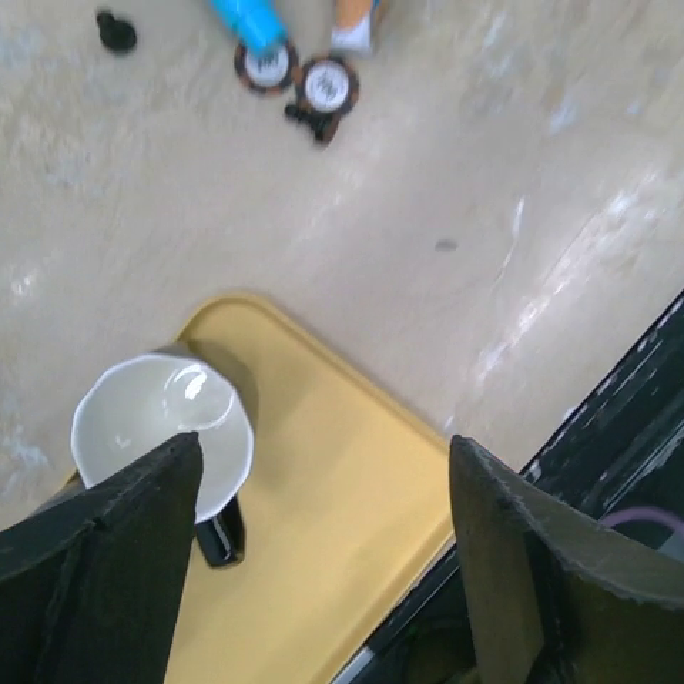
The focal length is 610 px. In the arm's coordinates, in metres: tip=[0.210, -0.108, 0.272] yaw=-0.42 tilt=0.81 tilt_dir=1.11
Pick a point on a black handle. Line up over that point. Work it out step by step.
Black handle: pixel (220, 533)
Going straight down, the gripper lands at: (323, 373)
Gap right in the picture ≈ -0.051 m
Gap up in the picture ≈ -0.072 m
Picture right, in the arm's axes = (cos(yaw), sin(yaw)) = (cos(-0.42), sin(-0.42)) = (0.913, -0.408)
Picture up, in the arm's axes = (-sin(yaw), cos(yaw)) = (0.408, 0.913)
Move = gap right × picture right + gap up × picture up = -0.051 × (0.913, -0.408) + (-0.072) × (0.408, 0.913) = (-0.076, -0.045) m
Goal = tip + move = (0.210, -0.108) + (-0.076, -0.045) = (0.134, -0.153) m
Length of the move = √((-0.076)² + (-0.045)²) = 0.088 m
Lined up already (within 0.02 m)? 0.088 ≥ 0.02, so no
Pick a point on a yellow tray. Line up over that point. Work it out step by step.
Yellow tray: pixel (345, 490)
Going straight down, the gripper lands at: (323, 373)
Gap right in the picture ≈ 0.014 m
Gap up in the picture ≈ -0.079 m
Picture right, in the arm's axes = (cos(yaw), sin(yaw)) = (cos(-0.42), sin(-0.42)) = (0.913, -0.408)
Picture up, in the arm's axes = (-sin(yaw), cos(yaw)) = (0.408, 0.913)
Move = gap right × picture right + gap up × picture up = 0.014 × (0.913, -0.408) + (-0.079) × (0.408, 0.913) = (-0.019, -0.078) m
Goal = tip + move = (0.210, -0.108) + (-0.019, -0.078) = (0.191, -0.186) m
Length of the move = √((-0.019)² + (-0.078)²) = 0.080 m
Lined up already (within 0.02 m)? 0.080 ≥ 0.02, so no
